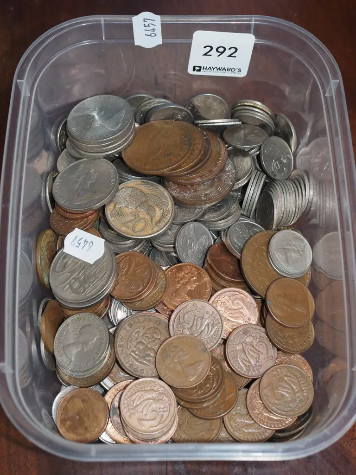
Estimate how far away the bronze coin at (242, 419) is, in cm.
33.4
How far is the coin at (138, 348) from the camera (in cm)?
33.7
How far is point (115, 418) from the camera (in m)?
0.344
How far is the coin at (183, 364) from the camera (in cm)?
33.4
